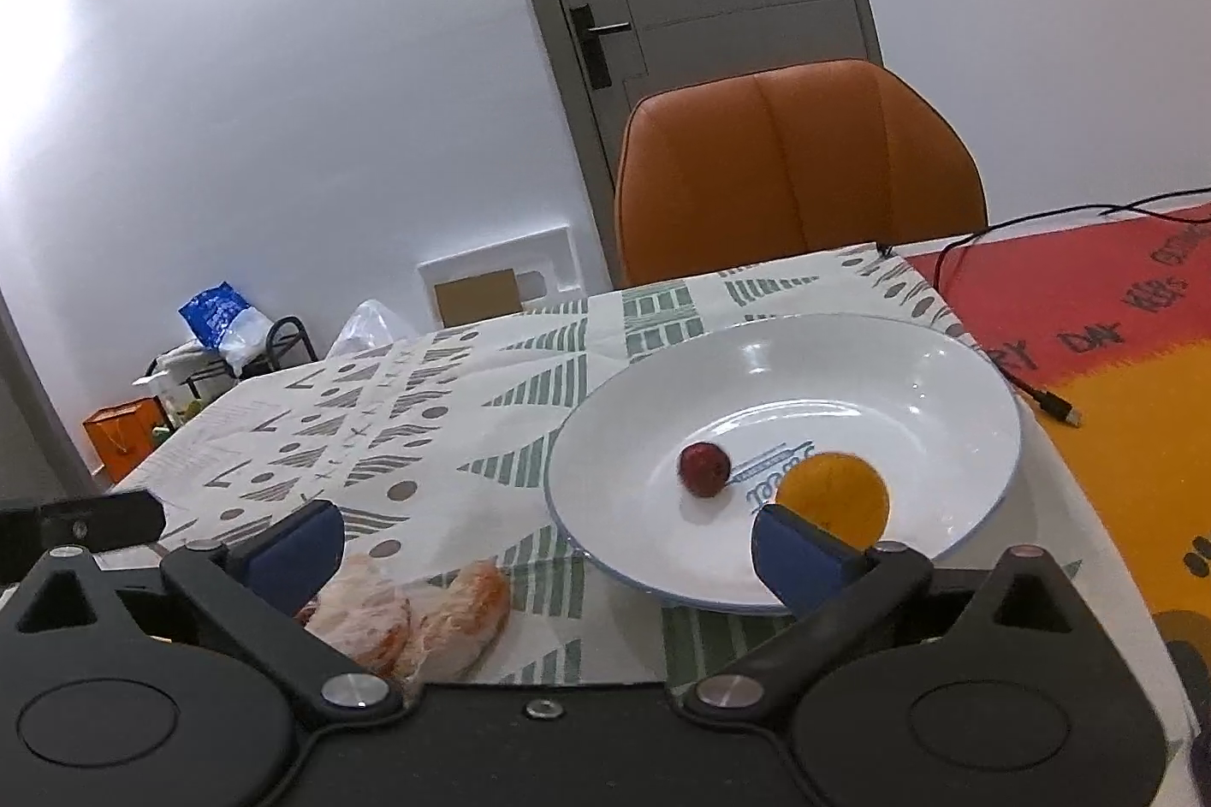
**Question:** How wide is the red fruit from the gripper's point of view (m)? Number only.
**Answer:** 0.025

**Question:** What's the depth of the plate in this frame (m)? Number only.
**Answer:** 0.274

**Question:** How far apart, point to point, are the red fruit at pixel (701, 466) and the plate at pixel (912, 362) (m)? Number only.
**Answer:** 0.120

